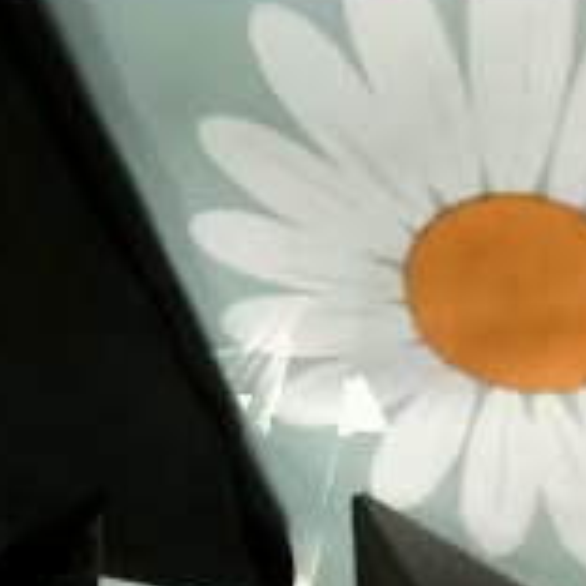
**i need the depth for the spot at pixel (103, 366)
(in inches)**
8.9

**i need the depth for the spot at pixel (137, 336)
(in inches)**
8.4

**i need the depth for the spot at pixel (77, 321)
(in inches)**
8.6

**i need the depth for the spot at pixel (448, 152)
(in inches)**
6.1

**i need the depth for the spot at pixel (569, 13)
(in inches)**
5.3

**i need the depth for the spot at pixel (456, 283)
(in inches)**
6.7

